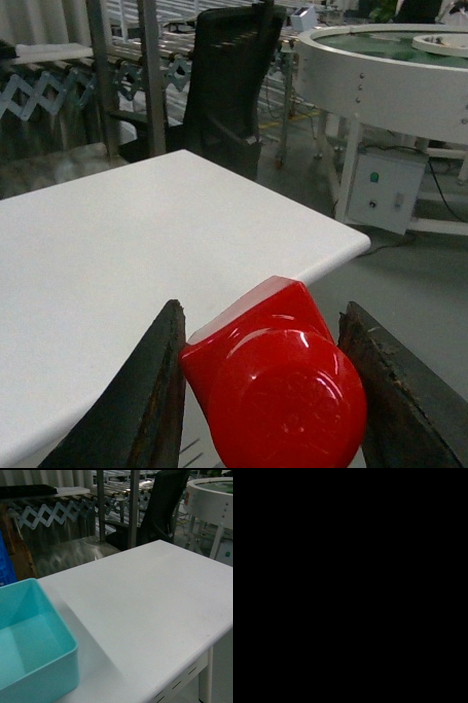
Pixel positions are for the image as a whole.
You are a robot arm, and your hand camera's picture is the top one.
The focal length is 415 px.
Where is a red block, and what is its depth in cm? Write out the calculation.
Position in the image: (276, 396)
Edge pixels: (210, 431), (342, 351)
Apparent span = √((342 − 210)² + (431 − 351)²) = 154 px
Real span ≈ 2.7 cm
Distance from the camera = focal length × real span ÷ apparent span = 415 × 2.7 ÷ 154 = 7.3 cm
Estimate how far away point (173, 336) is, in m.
0.086
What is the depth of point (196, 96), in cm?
135.3
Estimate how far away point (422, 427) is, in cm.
6.4
